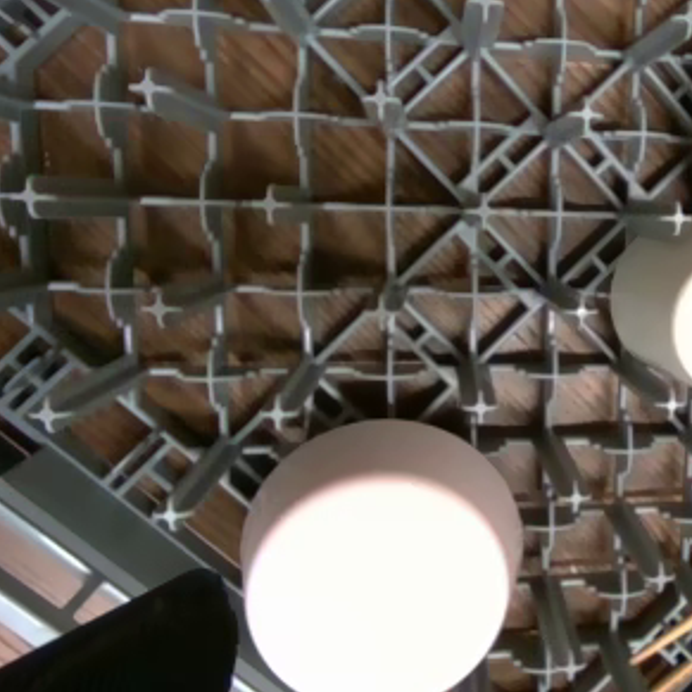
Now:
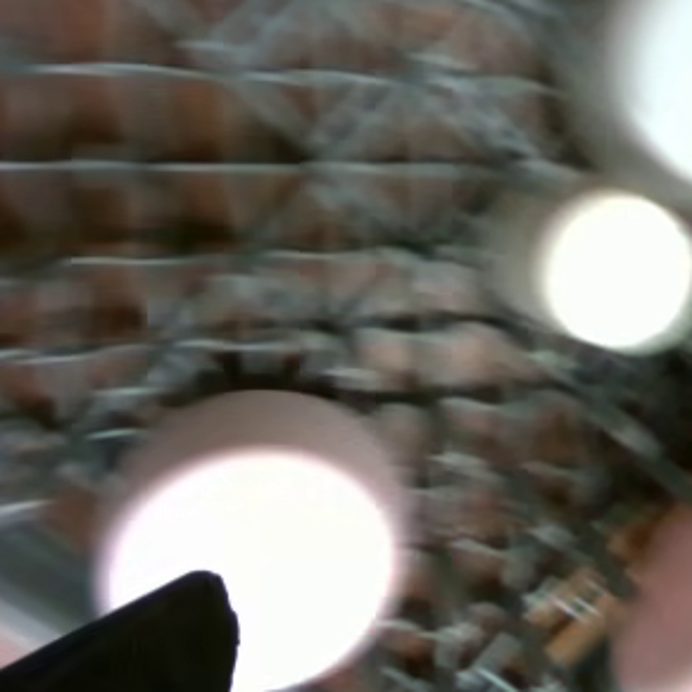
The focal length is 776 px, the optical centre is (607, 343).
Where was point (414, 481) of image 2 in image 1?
[532, 518]
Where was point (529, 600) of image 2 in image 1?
[635, 646]
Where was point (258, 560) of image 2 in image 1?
[379, 585]
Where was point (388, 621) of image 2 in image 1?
[496, 654]
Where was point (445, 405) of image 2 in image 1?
[569, 446]
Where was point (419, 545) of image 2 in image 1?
[531, 579]
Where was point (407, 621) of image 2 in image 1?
[513, 655]
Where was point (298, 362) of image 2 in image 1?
[432, 394]
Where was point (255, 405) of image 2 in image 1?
[391, 434]
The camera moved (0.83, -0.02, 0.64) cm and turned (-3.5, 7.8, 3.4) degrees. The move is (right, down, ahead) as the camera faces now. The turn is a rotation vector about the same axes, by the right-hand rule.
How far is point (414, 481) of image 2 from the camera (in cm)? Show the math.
Match in image 1: (532, 518)
Lens distortion: small
Without the rotation = (532, 518) rotated by (3.5, -7.8, -3.4) degrees = (434, 479)
Shift in x = 434 - 414 = 20 px
Pixels from centre = 434 - 607 = -173 px
Depth = (focal length * move right - pixels from centre * move ahead) / shift = (776 * 0.83 - (-173) * 0.64) / 20 = (644.08 - (-110.72)) / 20 = 754.8 / 20 = 37.7 cm
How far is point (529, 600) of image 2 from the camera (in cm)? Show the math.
Match in image 1: (635, 646)
Lens distortion: small
Without the rotation = (635, 646) rotated by (3.5, -7.8, -3.4) degrees = (546, 594)
Shift in x = 546 - 529 = 17 px
Pixels from centre = 546 - 607 = -61 px
Depth = (focal length * move right - pixels from centre * move ahead) / shift = (776 * 0.83 - (-61) * 0.64) / 17 = (644.08 - (-39.04)) / 17 = 683.12 / 17 = 40.2 cm
